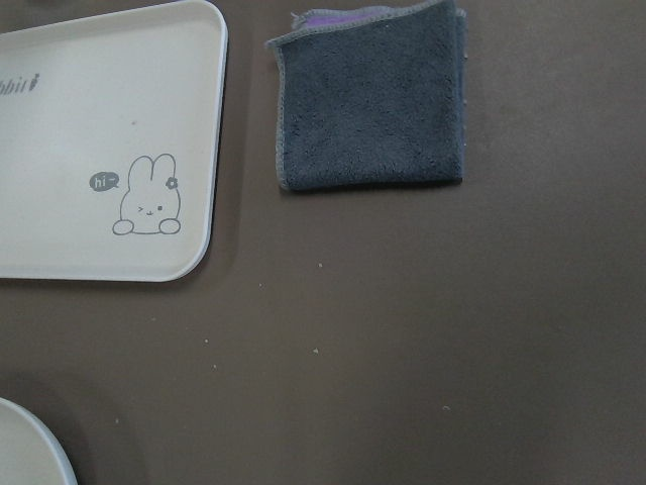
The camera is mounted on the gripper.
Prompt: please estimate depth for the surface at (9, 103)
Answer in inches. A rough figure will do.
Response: It's roughly 17 inches from the lens.

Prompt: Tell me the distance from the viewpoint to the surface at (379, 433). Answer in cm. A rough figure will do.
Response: Roughly 28 centimetres.

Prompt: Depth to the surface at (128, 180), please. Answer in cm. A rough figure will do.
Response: Looks like 37 centimetres.

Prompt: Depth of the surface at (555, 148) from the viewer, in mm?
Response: 283 millimetres or so.

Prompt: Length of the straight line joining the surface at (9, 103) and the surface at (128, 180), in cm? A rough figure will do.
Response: They're about 16 centimetres apart.

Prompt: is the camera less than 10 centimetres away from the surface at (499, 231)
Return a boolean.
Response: False

